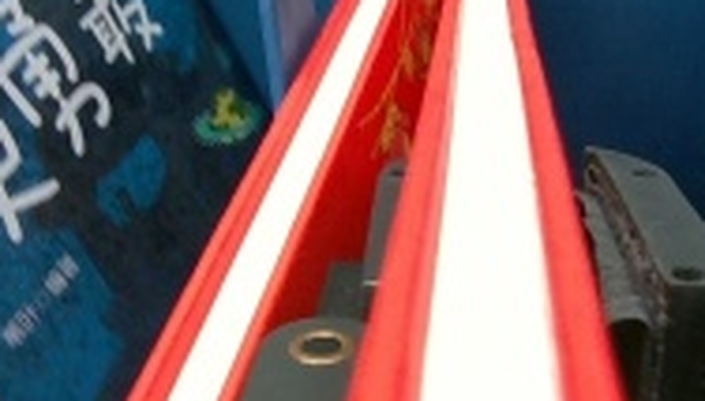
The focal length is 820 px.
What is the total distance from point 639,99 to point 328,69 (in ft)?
0.375

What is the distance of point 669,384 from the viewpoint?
0.245 ft

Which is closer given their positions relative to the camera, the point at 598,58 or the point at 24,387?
the point at 24,387

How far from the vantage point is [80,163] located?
18.1cm

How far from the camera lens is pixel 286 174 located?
9.3 cm

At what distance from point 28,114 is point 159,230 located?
0.042 meters

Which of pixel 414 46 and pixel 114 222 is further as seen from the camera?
pixel 114 222

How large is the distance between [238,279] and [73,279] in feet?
0.340

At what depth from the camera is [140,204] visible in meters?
0.194

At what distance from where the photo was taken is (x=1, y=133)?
6.47 inches

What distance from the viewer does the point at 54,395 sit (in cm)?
16.8

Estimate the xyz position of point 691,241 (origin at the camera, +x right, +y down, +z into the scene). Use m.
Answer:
(0.034, 0.004, 0.077)

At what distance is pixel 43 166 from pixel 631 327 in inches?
5.17

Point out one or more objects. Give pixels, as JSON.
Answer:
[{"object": "red book", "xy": [496, 279]}]

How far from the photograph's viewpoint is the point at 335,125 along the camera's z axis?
98 mm

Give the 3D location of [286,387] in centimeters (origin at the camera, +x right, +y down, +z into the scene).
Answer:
(-0.5, 1.5, 6.7)

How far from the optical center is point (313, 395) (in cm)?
6.6

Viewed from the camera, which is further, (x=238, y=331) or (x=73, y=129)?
(x=73, y=129)
